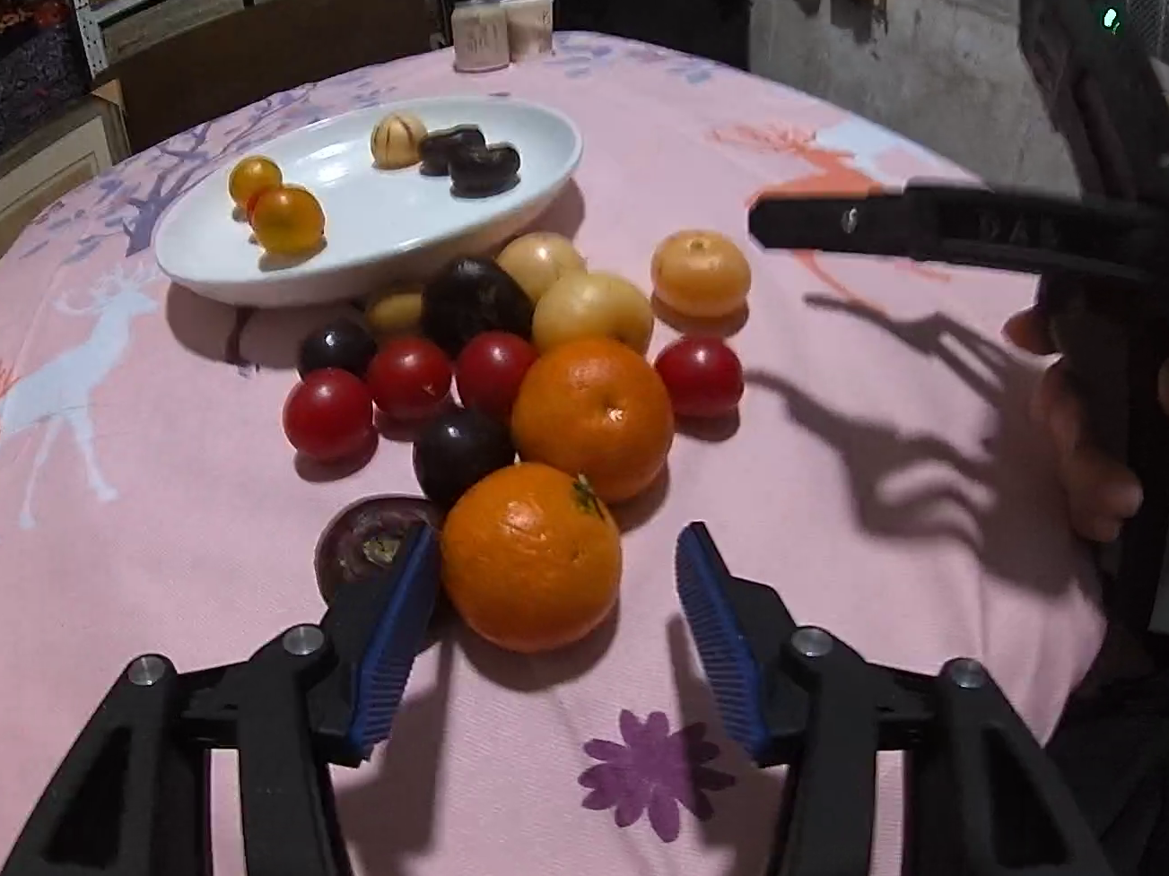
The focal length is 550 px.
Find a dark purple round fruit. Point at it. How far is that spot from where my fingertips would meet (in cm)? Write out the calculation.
Where the fingertips would meet: at (555, 544), depth ≈ 13.1 cm
Dark purple round fruit: at (462, 446), depth ≈ 15.1 cm
Forward = object depth - fingertip depth = 15.1 - 13.1 = 2.0 cm
Right of the fingertips ≈ -2.6 cm
Down from the fingertips ≈ -2.2 cm
Distance = √(forward² + right² + down²) = √(2.0² + (-2.6)² + (-2.2)²) = 3.9 cm
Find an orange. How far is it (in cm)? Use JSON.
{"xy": [531, 559], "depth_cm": 11.3}
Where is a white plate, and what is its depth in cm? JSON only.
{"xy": [392, 223], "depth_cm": 28.2}
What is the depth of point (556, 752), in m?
0.113
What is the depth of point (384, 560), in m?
0.132
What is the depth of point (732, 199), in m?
0.305
